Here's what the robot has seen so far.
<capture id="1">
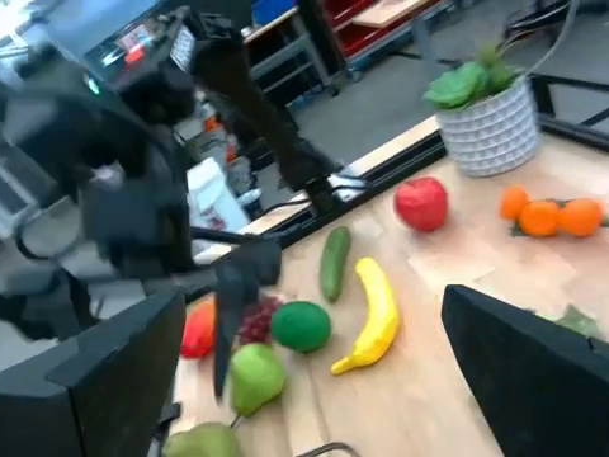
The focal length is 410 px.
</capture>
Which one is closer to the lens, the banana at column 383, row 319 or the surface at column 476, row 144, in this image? The banana at column 383, row 319.
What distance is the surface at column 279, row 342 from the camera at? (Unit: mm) 551 millimetres.
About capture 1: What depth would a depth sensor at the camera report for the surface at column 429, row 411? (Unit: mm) 426 millimetres.
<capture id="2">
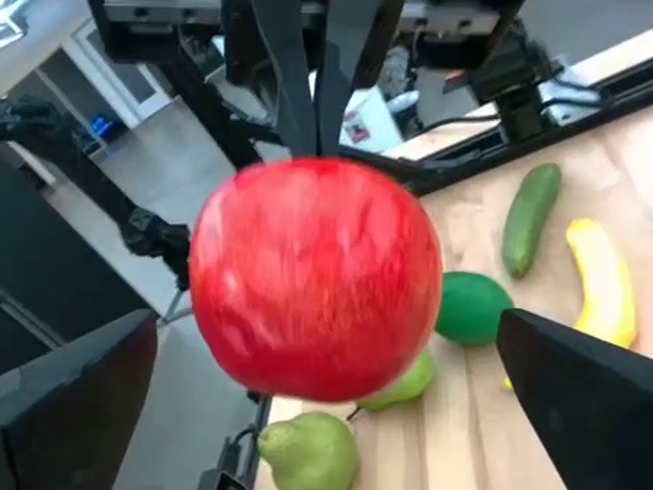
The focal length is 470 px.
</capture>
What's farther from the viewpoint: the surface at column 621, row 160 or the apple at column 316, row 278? The surface at column 621, row 160.
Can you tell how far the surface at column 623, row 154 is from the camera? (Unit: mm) 554 millimetres.
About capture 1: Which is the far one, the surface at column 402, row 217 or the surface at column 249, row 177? The surface at column 249, row 177.
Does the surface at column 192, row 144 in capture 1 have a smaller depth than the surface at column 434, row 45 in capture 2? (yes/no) No.
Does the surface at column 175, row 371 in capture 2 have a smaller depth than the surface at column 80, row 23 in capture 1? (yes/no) Yes.
